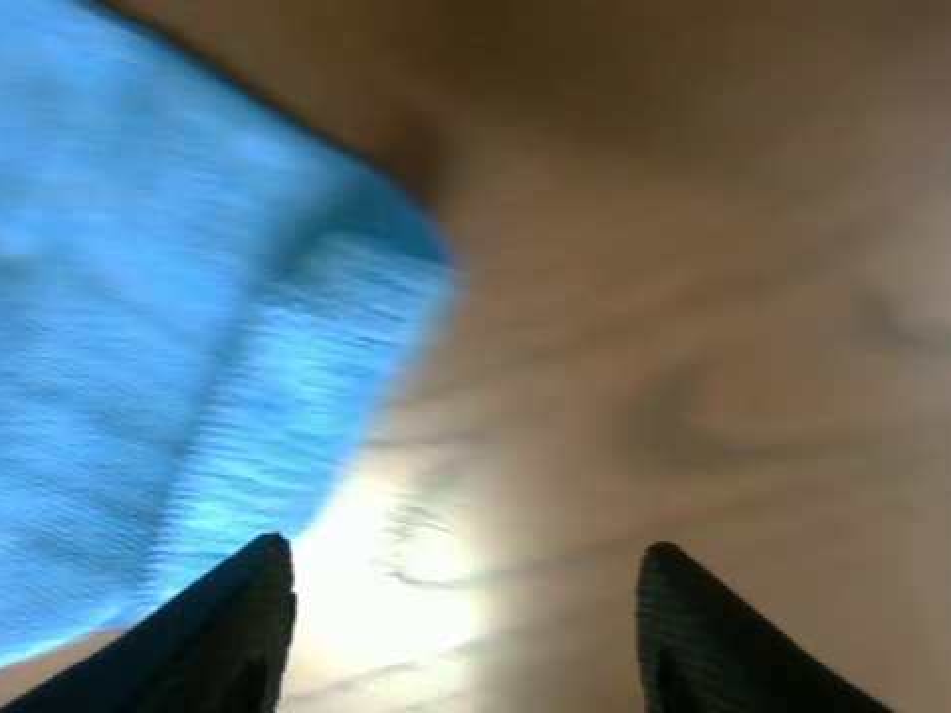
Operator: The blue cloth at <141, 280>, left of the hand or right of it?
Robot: Left
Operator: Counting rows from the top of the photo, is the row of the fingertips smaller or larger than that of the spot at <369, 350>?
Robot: Larger
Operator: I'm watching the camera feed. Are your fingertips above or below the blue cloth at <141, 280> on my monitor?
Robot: Below
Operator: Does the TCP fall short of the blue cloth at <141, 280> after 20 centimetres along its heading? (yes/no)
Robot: No
